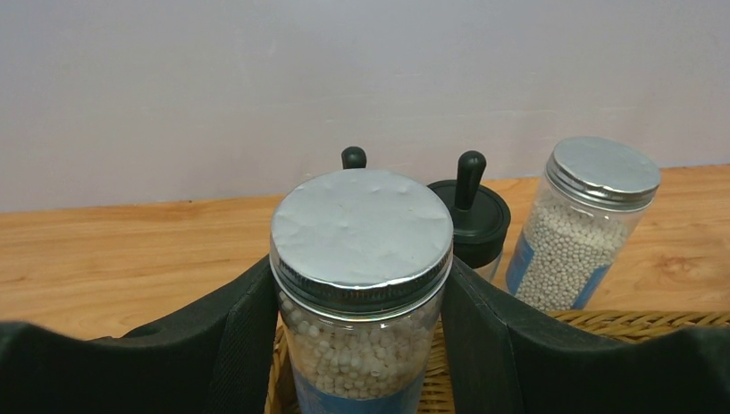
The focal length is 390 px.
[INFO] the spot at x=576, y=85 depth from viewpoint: 39 centimeters
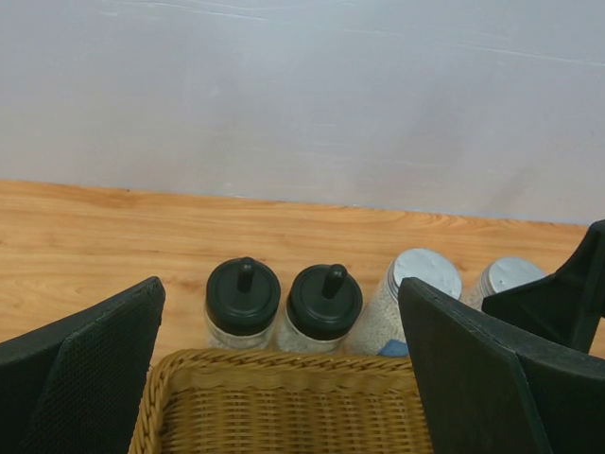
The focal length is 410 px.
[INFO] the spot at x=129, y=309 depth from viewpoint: 11 centimeters
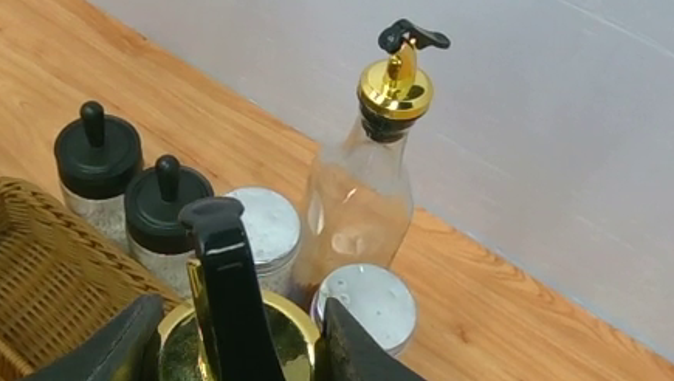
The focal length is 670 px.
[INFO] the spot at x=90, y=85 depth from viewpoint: 64 centimeters
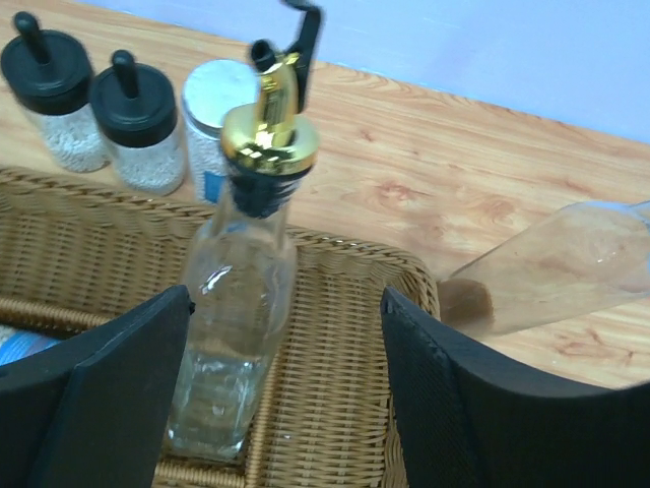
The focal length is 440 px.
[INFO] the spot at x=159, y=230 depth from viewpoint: 37 centimeters
